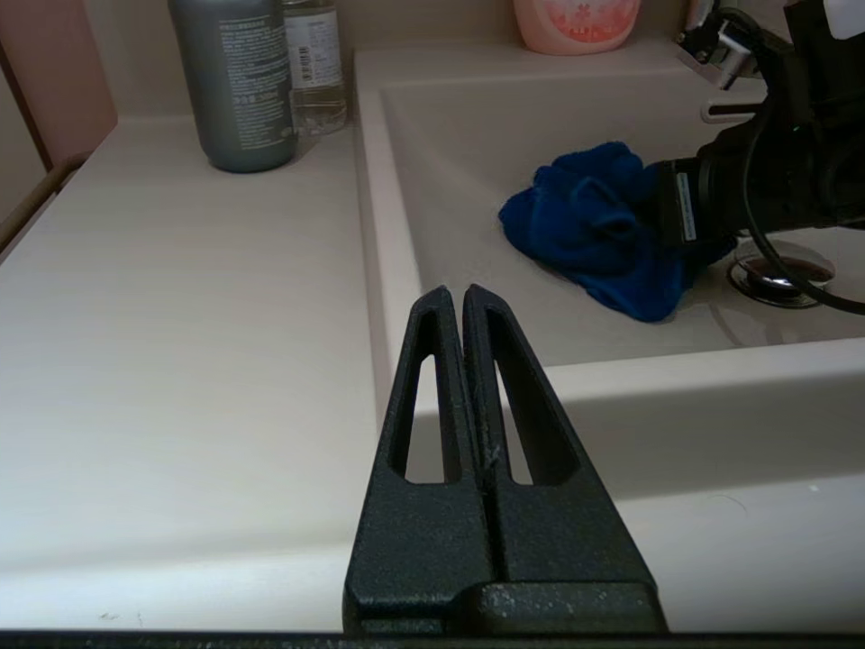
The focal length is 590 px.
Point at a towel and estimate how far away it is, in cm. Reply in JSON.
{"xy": [594, 224], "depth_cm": 36.4}
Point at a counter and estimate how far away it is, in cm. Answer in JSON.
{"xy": [98, 361], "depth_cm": 28.1}
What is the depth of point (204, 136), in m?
0.419
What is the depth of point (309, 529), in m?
0.210
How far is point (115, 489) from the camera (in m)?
0.224
